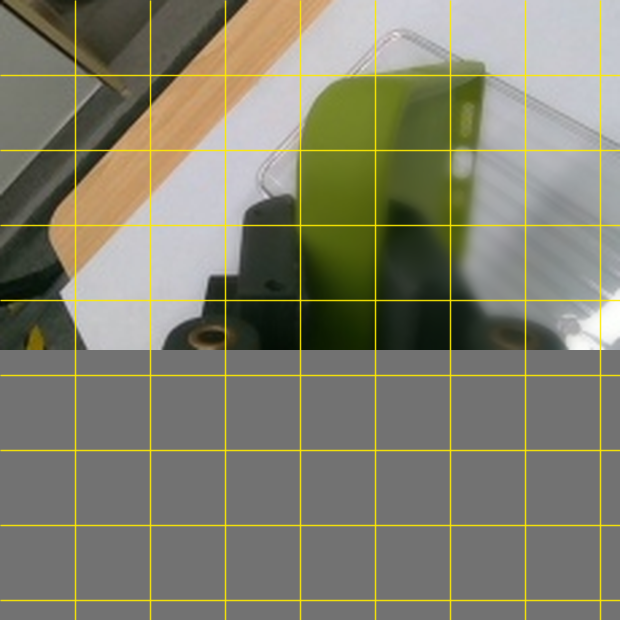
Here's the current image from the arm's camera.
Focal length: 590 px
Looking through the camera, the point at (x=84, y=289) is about 0.387m away.
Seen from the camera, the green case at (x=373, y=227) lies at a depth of 0.089m.
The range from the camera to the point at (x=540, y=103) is 0.305m.
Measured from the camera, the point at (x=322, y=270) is 0.092m away.
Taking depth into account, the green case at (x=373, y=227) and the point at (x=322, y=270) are 0.011m apart.
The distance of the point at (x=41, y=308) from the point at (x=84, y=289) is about 1.043m.
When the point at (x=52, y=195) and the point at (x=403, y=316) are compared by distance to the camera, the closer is the point at (x=403, y=316).
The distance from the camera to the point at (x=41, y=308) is 1.292m.
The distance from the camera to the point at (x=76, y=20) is 1.768m.
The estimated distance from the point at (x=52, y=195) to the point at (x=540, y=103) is 1.395m.
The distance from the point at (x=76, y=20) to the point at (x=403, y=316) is 1.903m.
